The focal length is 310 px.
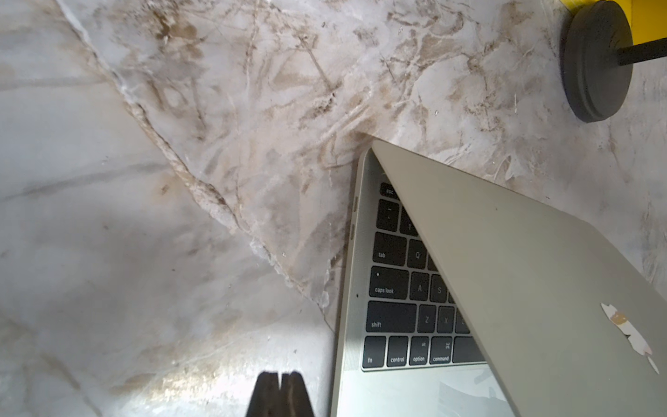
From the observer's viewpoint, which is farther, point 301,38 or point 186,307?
point 301,38

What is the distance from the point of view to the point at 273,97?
0.160m

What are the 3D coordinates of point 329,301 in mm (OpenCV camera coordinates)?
(-4, 49, 177)

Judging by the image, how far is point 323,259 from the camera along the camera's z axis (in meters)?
0.176

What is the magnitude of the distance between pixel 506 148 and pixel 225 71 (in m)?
0.245

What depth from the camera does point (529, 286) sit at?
0.180 m

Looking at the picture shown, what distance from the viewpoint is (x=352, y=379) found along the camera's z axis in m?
0.183

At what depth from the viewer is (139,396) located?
0.385 feet

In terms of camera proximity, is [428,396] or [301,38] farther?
[428,396]

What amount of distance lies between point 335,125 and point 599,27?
326 millimetres

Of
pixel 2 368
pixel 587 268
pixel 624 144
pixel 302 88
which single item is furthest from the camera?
pixel 624 144

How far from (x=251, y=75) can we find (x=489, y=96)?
0.209 meters

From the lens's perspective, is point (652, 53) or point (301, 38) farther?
point (652, 53)

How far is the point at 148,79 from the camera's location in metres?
0.124

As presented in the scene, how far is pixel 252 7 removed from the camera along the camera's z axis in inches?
6.10

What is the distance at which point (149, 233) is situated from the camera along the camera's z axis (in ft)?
0.400

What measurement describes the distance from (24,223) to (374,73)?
192 millimetres

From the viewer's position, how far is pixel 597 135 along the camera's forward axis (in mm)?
407

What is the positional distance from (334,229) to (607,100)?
0.352 meters

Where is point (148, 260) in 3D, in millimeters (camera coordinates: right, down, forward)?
(-78, 20, 121)

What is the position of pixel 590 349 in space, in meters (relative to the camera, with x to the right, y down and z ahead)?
(0.122, 0.064, 0.175)

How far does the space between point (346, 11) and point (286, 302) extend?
0.531 ft

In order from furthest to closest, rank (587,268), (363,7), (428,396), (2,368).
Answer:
(587,268) → (428,396) → (363,7) → (2,368)
